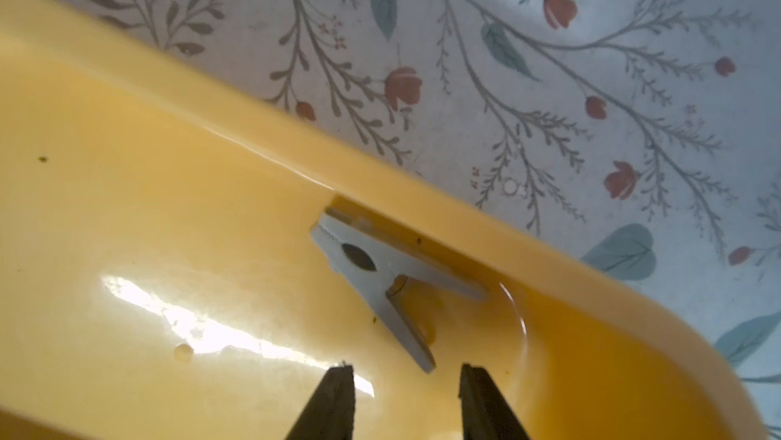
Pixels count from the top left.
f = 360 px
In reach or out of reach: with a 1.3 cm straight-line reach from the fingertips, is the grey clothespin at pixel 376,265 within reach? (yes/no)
no

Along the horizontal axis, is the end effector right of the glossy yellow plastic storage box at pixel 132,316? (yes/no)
yes

